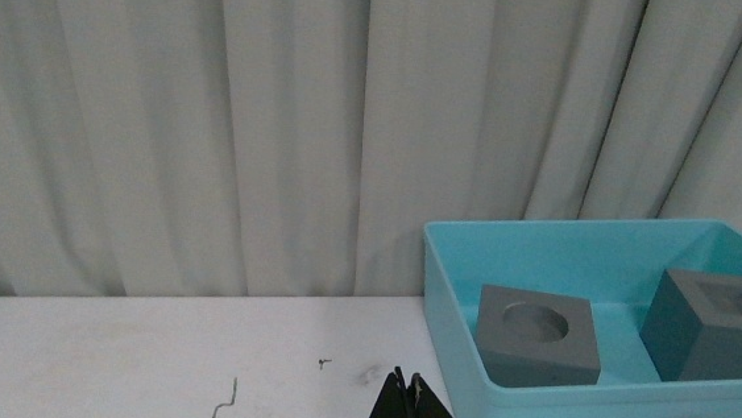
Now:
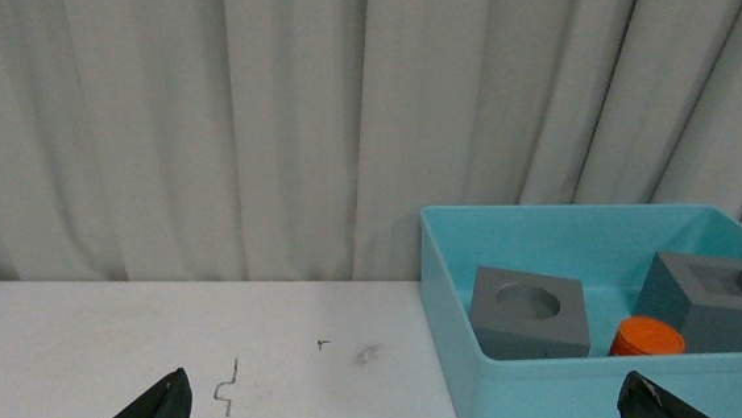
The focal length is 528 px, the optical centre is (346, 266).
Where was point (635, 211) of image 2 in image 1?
[644, 226]
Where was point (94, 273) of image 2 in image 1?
[91, 288]
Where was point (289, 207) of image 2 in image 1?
[289, 222]
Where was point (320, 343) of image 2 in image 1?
[322, 362]
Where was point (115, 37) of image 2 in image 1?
[112, 51]
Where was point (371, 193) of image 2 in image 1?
[373, 208]
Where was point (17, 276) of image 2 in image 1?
[13, 291]
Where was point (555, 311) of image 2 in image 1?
[563, 333]
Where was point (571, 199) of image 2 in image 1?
[577, 214]
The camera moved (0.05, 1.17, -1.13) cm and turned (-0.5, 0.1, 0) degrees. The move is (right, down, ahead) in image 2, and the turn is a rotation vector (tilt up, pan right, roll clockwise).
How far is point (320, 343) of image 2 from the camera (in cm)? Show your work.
In image 1: (322, 362)
Lens distortion: small
Without the rotation = (322, 362) rotated by (0.5, -0.1, 0) degrees = (321, 357)
Parallax in y = 357 - 343 = 14 px
Pixels from centre = 357 - 266 = 91 px
Depth = (focal length × move down - pixels from centre × move ahead) / parallax = (528 × 1.17 - 91 × (-1.13)) / 14 = (617.76 - (-102.83)) / 14 = 720.59 / 14 = 51.5 cm
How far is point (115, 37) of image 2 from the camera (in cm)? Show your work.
In image 1: (112, 51)
Lens distortion: small
Without the rotation = (112, 51) rotated by (0.5, -0.1, 0) degrees = (110, 45)
Parallax in y = 45 - 37 = 8 px, too small to triangulate
Depth by eye ≈ 42.9 cm
